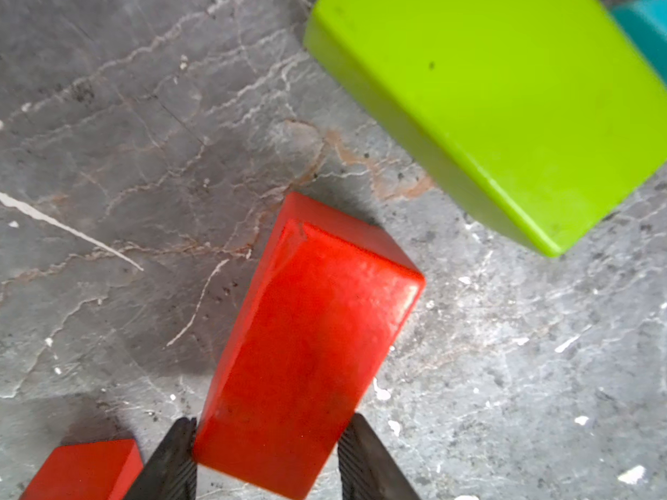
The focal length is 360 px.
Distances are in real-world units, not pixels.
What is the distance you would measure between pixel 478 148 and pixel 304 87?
43 millimetres

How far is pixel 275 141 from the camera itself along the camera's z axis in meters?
0.089

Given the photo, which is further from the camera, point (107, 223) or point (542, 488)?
point (542, 488)

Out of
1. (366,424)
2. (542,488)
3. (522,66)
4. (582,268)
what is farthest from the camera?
(542,488)

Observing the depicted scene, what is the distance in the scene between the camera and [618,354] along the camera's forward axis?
120mm

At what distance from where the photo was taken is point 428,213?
10.0cm

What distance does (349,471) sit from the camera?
0.266ft

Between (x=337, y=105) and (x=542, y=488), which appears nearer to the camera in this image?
(x=337, y=105)

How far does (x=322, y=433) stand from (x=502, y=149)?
0.213ft

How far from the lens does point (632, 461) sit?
0.436 feet

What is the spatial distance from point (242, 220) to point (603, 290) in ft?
0.326

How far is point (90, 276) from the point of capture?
9.3cm

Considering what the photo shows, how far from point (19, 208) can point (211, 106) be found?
60 mm

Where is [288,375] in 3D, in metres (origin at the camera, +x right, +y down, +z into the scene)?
(-0.010, 0.025, 0.078)

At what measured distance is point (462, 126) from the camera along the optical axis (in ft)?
0.212

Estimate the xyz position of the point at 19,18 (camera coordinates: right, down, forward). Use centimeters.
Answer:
(-7.5, -5.2, 7.2)

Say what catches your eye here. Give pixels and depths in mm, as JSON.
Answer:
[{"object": "red block", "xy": [311, 347], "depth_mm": 76}]

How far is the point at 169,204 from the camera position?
0.090 m
